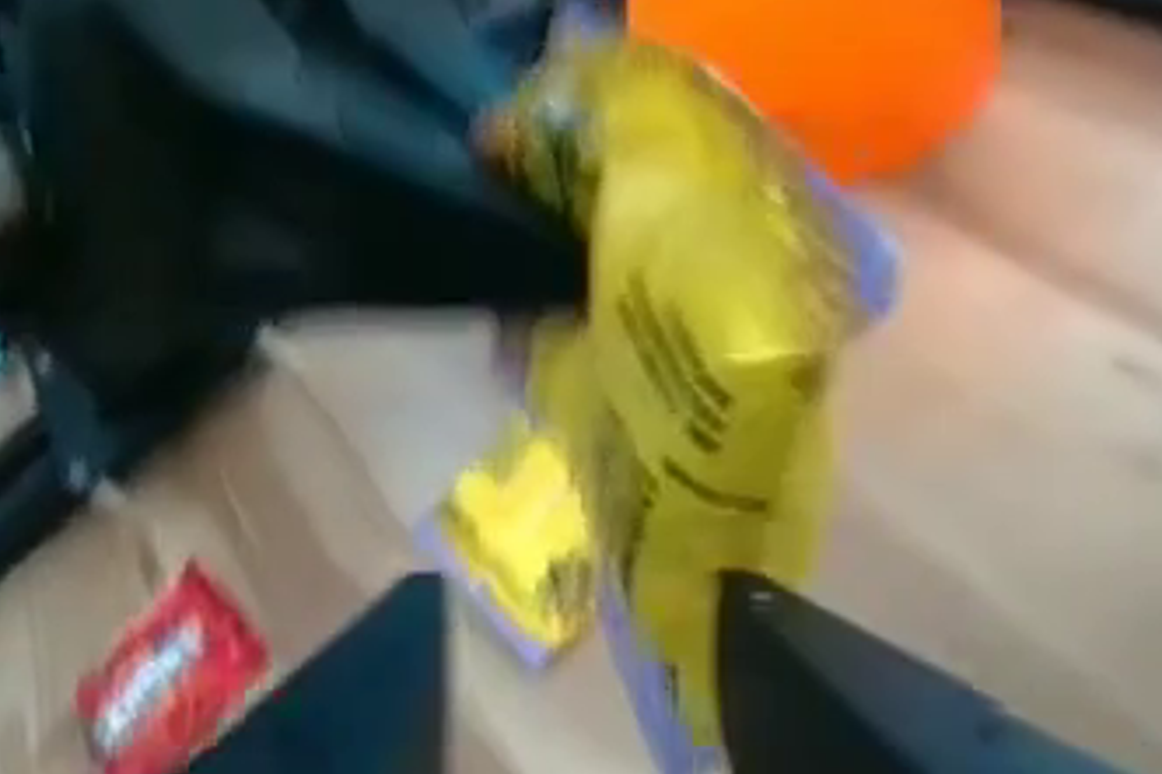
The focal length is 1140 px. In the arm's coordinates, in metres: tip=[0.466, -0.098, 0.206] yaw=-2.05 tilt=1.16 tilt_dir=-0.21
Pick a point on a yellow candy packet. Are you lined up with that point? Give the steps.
Yellow candy packet: pixel (743, 271)
Where the gripper would land, going straight down: below the image
Error right in the image ≈ 0.024 m
Error up in the image ≈ 0.021 m
Image right, in the arm's axes = (cos(yaw), sin(yaw)) = (cos(-2.05), sin(-2.05)) = (-0.461, -0.887)
Image up, in the arm's axes = (-sin(yaw), cos(yaw)) = (0.887, -0.461)
Move = error right × image right + error up × image up = 0.024 × (-0.461, -0.887) + 0.021 × (0.887, -0.461) = (0.008, -0.031) m
Goal = tip + move = (0.466, -0.098) + (0.008, -0.031) = (0.474, -0.129) m
Distance to move = √(0.008² + (-0.031)²) = 0.032 m
Lined up (within 0.02 m)? 0.032 ≥ 0.02, so no
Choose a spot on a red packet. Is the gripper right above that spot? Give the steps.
Red packet: pixel (169, 684)
Where the gripper would land, going straight down: below the image
Error right in the image ≈ -0.272 m
Error up in the image ≈ 0.156 m
Image right, in the arm's axes = (cos(yaw), sin(yaw)) = (cos(-2.05), sin(-2.05)) = (-0.461, -0.887)
Image up, in the arm's axes = (-sin(yaw), cos(yaw)) = (0.887, -0.461)
Move = error right × image right + error up × image up = -0.272 × (-0.461, -0.887) + 0.156 × (0.887, -0.461) = (0.264, 0.169) m
Goal = tip + move = (0.466, -0.098) + (0.264, 0.169) = (0.730, 0.071) m
Distance to move = √(0.264² + 0.169²) = 0.313 m
Lined up (within 0.02 m)? 0.313 ≥ 0.02, so no
